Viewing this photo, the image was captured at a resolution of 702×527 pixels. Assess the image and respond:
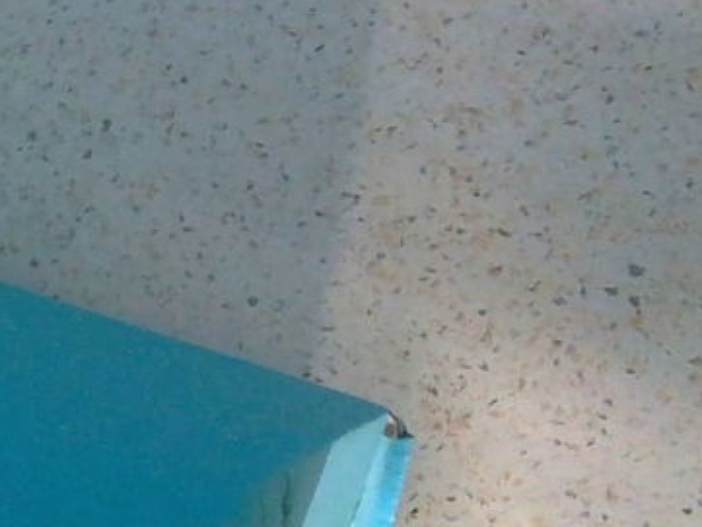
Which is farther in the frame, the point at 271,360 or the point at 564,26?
the point at 564,26

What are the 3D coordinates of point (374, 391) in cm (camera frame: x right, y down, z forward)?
(0.6, 3.7, 22.2)

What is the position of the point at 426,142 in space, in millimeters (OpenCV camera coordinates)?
(22, -37, 242)

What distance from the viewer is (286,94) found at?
0.817 feet

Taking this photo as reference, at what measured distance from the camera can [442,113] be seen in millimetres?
244

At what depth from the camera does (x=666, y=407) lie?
217 mm

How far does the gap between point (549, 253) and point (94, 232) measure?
0.460 feet

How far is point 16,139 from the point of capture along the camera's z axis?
251mm

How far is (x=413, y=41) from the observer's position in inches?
9.90

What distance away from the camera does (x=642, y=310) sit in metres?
0.23

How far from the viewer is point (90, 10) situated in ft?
0.86

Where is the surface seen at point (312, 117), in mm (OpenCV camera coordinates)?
(-13, -46, 246)

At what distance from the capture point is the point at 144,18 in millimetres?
260

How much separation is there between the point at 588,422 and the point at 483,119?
9.5 centimetres

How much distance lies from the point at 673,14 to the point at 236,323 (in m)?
0.16

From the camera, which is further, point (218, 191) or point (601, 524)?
point (218, 191)

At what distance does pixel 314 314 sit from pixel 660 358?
9.7 centimetres

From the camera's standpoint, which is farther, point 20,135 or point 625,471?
point 20,135

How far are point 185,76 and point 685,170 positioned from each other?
0.511ft

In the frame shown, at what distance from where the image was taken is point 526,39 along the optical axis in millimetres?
249

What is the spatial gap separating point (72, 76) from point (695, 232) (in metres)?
0.20
